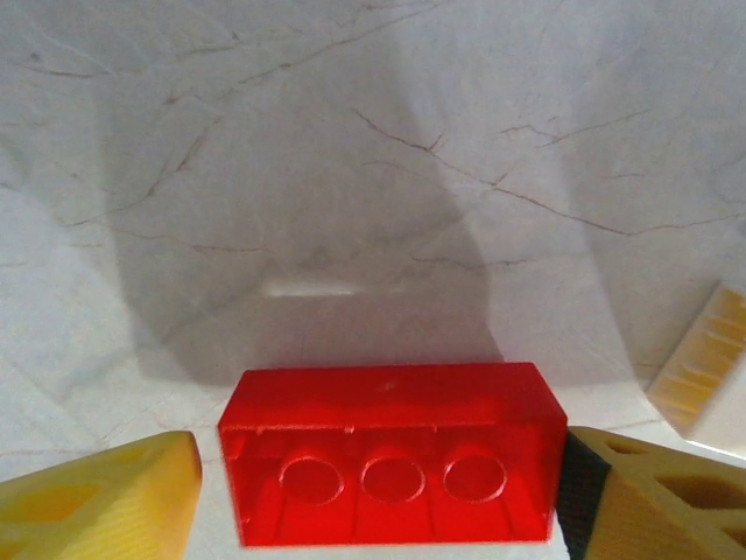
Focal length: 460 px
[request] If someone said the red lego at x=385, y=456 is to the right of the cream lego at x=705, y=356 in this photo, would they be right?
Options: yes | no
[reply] no
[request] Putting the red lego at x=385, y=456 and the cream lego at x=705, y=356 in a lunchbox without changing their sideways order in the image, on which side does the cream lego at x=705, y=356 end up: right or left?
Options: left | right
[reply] right
